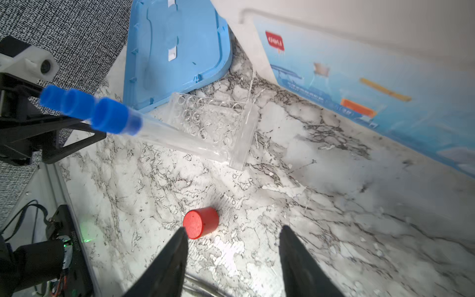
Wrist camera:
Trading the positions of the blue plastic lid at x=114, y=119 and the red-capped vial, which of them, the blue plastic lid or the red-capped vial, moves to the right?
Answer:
the blue plastic lid
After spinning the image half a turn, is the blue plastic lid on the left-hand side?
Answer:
no
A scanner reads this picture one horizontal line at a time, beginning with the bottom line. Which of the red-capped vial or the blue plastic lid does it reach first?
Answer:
the red-capped vial
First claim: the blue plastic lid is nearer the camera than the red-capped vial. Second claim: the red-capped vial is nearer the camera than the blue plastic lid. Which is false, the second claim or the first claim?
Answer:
the second claim
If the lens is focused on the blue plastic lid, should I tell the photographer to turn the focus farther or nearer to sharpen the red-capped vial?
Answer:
farther
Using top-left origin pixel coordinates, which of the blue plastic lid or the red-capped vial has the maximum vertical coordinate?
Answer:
the red-capped vial
